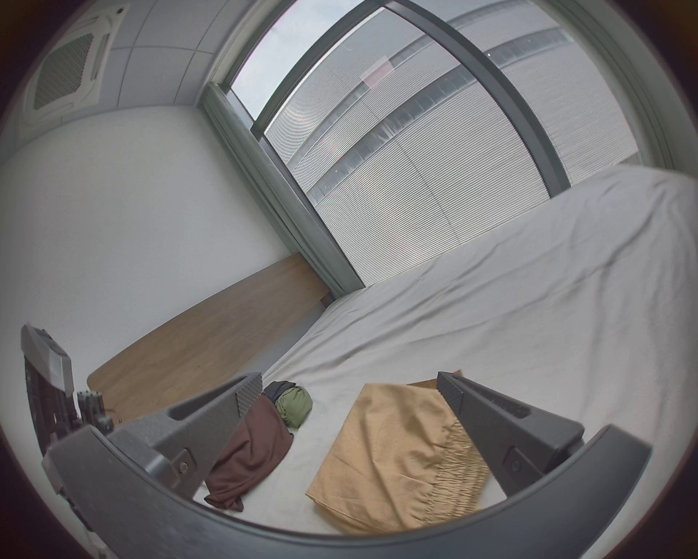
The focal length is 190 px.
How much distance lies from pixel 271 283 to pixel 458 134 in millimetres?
1412

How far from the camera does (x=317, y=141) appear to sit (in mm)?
1142

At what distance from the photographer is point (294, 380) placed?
612 mm

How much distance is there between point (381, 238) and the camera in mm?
1229

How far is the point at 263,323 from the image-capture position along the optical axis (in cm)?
99.9

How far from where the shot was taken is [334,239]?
1393 mm

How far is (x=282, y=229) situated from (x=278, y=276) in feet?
1.34

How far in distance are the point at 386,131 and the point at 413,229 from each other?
2.041 ft

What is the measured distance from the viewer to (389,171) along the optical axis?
3.387ft

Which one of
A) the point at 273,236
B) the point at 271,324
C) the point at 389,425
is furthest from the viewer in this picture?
the point at 273,236

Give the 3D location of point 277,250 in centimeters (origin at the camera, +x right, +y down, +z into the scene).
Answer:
(-54.4, -21.7, 137.7)

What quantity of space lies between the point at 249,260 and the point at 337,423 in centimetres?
114.0

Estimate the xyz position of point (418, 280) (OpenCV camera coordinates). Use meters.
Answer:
(0.313, 0.004, 0.814)

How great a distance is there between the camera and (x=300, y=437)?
0.35 metres

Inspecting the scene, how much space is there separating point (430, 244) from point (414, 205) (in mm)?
254

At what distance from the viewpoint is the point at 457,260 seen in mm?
738

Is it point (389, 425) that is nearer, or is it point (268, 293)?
point (389, 425)

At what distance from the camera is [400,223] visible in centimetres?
113.1

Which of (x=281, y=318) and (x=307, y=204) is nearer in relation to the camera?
(x=281, y=318)

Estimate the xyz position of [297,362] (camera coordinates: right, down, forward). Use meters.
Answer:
(-0.211, 0.347, 0.734)

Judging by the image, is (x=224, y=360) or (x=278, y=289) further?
(x=278, y=289)

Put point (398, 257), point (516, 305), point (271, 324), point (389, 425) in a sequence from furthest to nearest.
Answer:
point (398, 257) > point (271, 324) > point (516, 305) > point (389, 425)

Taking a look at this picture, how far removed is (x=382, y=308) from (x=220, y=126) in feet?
6.56
